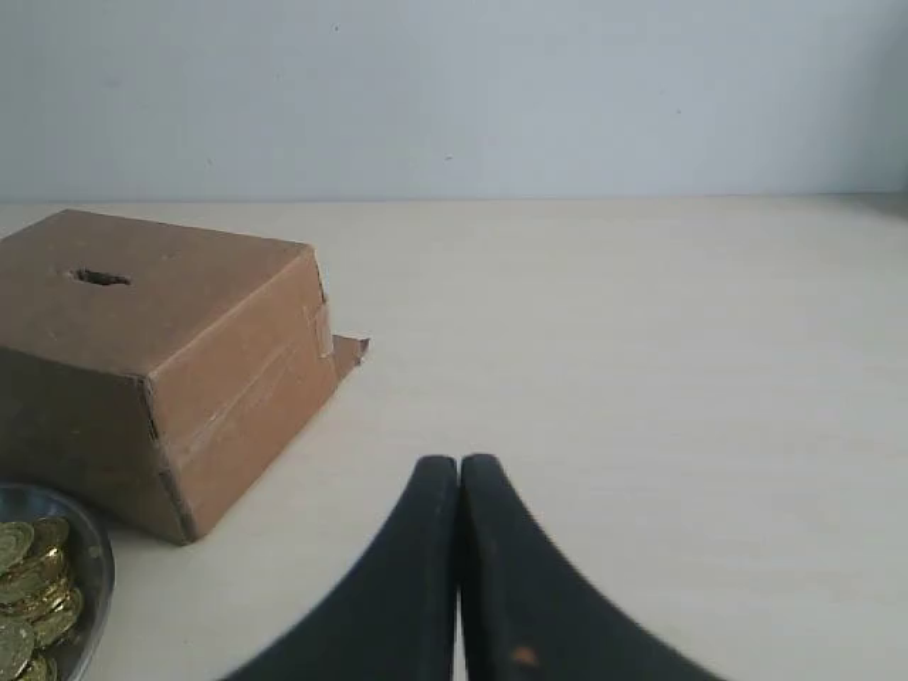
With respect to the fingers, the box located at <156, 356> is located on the left.
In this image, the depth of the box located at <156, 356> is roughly 30.5 centimetres.
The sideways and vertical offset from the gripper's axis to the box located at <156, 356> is 12.7 centimetres left and 5.1 centimetres down.
